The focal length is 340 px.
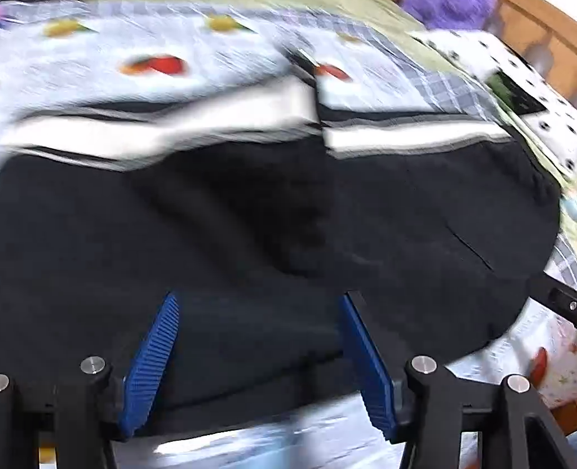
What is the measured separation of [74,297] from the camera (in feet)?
0.55

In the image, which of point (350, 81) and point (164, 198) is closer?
point (164, 198)

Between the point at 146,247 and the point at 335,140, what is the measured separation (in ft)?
0.70

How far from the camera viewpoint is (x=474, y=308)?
258mm

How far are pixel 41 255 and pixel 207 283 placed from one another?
0.11 metres

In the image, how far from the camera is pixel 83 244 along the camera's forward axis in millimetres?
190

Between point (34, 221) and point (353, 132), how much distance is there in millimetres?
314

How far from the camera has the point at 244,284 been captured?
214 millimetres

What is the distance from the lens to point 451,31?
0.88 m

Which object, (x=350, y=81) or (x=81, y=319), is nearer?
(x=81, y=319)

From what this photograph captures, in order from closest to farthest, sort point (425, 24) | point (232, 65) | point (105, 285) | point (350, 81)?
1. point (105, 285)
2. point (232, 65)
3. point (350, 81)
4. point (425, 24)

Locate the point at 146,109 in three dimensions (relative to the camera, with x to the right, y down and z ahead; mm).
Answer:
(-122, -107, 263)

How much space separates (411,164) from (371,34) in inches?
19.45

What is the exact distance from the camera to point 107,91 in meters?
0.31

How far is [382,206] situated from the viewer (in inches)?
11.84

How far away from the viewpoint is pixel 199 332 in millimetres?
182

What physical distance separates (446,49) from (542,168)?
2.126 feet

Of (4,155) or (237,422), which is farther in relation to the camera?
(4,155)

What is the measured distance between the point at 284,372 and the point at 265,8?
0.66 metres

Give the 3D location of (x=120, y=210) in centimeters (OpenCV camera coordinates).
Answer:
(-11.4, -1.5, 21.3)

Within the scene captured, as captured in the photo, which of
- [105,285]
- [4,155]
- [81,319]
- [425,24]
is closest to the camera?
[81,319]

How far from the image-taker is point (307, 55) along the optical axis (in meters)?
0.48

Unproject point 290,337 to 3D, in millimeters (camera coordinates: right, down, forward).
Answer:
(2, 61, 196)
